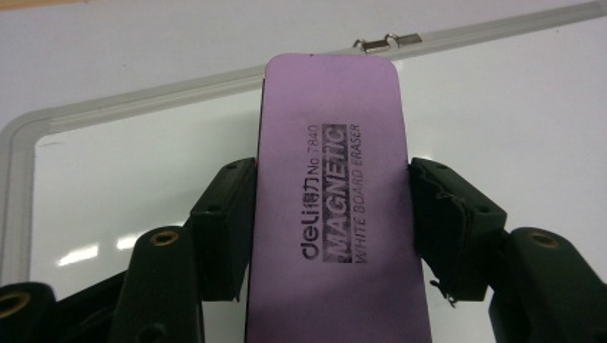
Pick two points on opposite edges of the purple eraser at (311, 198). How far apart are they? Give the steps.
True span ≈ 4.4 cm
Edge pixels: (256, 198), (410, 198)
Apparent span = 410 - 256 = 154 px
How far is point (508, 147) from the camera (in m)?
0.186
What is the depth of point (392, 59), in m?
0.211
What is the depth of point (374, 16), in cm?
24.1
